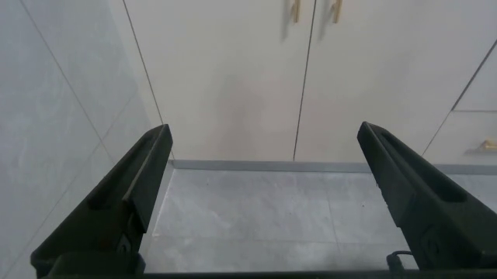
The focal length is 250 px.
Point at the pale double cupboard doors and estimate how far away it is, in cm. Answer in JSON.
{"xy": [232, 77], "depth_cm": 65.1}
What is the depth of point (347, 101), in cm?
69.1
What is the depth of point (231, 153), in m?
0.836
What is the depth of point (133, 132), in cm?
66.3
